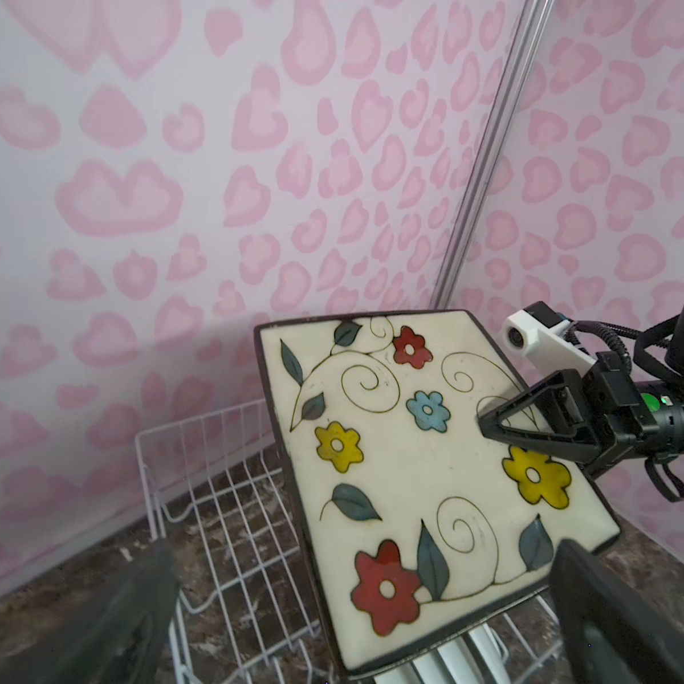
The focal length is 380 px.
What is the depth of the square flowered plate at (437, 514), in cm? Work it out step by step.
Physical span ~ 22.0 cm
Opposite edges: (402, 312), (482, 621)
Apparent span = sqrt((482 - 402)**2 + (621 - 312)**2) = 319 px
Depth = focal length * physical span / apparent span = 380 * 22.0 / 319 = 26.2 cm
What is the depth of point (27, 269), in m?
0.320
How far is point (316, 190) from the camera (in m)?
0.495
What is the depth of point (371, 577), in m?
0.204
